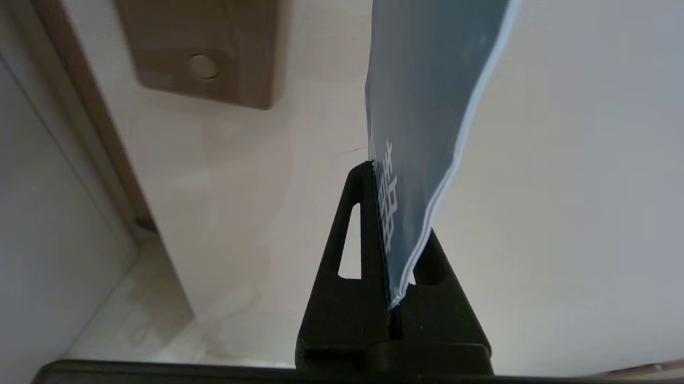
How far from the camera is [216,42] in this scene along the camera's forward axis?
0.539 ft

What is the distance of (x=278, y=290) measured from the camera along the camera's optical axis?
1.516ft

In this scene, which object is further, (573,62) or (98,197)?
(98,197)

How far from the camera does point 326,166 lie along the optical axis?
257 mm

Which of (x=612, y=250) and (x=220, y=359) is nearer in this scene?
(x=612, y=250)

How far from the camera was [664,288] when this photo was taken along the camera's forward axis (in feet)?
1.118

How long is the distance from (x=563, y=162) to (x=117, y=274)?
996 mm

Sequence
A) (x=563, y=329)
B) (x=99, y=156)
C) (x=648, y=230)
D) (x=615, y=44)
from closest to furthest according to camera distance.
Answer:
1. (x=615, y=44)
2. (x=648, y=230)
3. (x=563, y=329)
4. (x=99, y=156)

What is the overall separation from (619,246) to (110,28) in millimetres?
390

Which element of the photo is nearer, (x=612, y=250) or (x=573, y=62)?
(x=573, y=62)

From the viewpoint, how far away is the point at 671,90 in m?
0.170

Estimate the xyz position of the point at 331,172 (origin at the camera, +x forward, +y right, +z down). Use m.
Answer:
(0.262, -0.008, -0.014)

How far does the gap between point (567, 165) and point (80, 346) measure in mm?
1028

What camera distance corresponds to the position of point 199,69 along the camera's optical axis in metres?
0.177

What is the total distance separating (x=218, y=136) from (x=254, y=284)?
268 millimetres

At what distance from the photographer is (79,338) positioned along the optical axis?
0.811 metres

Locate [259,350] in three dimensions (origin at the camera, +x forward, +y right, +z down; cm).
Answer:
(75.7, -18.0, 34.6)

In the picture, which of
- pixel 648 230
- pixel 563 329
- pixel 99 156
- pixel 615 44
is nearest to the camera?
pixel 615 44

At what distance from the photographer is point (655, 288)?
1.120ft

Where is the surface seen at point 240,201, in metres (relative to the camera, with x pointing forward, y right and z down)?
(0.306, -0.090, 0.008)

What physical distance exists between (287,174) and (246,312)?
0.366 m

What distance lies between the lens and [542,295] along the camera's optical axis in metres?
0.375

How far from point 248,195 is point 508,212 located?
207 mm
